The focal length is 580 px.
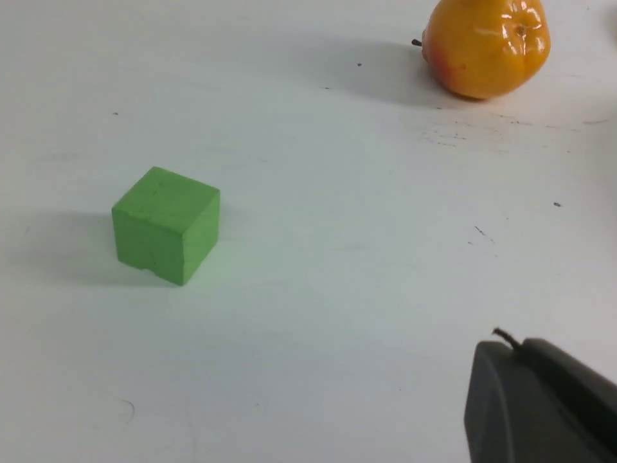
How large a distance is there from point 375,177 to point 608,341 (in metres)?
0.14

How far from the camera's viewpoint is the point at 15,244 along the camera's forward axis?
26.0 centimetres

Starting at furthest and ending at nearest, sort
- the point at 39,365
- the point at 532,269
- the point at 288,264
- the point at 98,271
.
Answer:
the point at 532,269
the point at 288,264
the point at 98,271
the point at 39,365

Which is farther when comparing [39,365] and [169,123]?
[169,123]

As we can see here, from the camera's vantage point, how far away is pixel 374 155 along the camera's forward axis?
0.35 meters

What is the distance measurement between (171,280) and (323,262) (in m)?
0.07

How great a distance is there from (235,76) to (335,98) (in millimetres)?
70

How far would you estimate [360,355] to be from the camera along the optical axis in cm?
24.6

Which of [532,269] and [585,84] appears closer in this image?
[532,269]

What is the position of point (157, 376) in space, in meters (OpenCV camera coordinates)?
(-0.059, 0.056, 0.223)

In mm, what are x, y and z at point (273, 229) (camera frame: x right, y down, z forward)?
(-18, -1, 294)

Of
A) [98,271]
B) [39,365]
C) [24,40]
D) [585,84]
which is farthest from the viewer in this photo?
[585,84]

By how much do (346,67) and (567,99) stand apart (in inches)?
6.58

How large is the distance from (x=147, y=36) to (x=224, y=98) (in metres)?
0.09

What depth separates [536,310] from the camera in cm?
28.2

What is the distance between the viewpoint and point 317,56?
1.425 ft

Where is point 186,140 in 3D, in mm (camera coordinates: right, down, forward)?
(-71, -53, 335)

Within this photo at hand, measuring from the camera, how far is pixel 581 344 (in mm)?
271

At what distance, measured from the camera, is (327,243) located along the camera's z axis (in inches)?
11.49

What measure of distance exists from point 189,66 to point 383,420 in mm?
275

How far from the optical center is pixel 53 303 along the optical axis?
0.24 metres

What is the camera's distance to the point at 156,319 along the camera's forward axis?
0.24 meters

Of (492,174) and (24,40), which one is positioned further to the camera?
(24,40)
